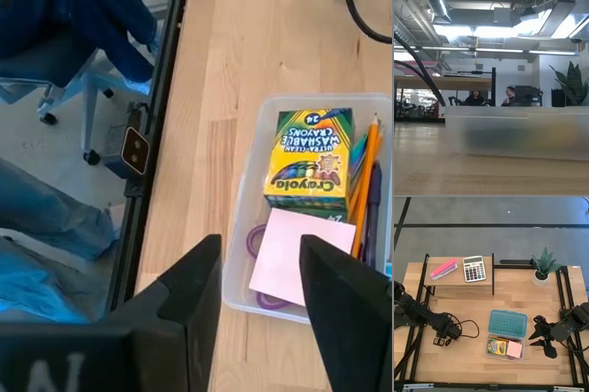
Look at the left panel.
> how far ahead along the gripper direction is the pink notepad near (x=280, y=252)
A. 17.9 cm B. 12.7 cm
A.
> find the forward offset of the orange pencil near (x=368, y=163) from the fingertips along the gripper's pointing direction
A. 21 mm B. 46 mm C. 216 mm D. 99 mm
C.
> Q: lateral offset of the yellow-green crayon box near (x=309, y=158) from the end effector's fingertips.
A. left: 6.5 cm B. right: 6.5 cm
B.
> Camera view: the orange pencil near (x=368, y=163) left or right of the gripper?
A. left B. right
B.
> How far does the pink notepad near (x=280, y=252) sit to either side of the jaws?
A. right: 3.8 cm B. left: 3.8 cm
A.
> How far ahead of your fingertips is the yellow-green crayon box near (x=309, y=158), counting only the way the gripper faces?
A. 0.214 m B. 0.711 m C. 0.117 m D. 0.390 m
A.
